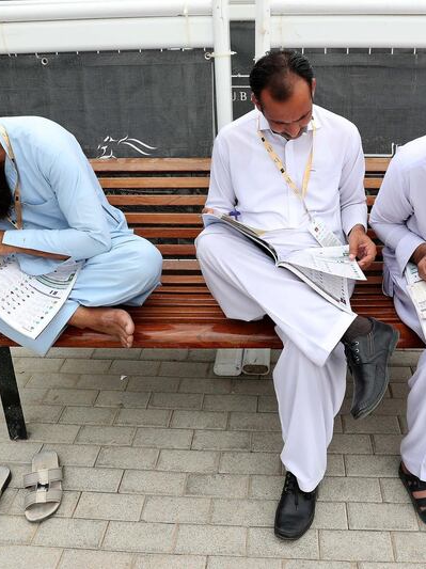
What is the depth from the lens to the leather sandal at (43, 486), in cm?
263.7
